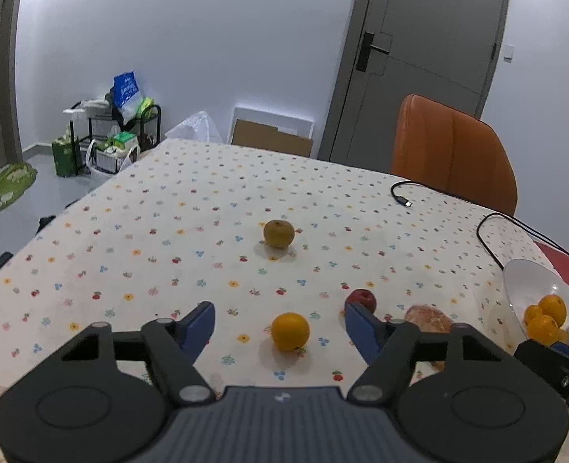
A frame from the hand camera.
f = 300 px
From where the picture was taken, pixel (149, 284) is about 20.6 cm away.
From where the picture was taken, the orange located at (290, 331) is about 17.6 cm away.
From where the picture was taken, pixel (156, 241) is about 24.7 cm away.
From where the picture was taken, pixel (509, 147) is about 111.8 cm away.
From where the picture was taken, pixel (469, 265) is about 30.9 cm away.
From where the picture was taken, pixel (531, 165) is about 95.1 cm away.
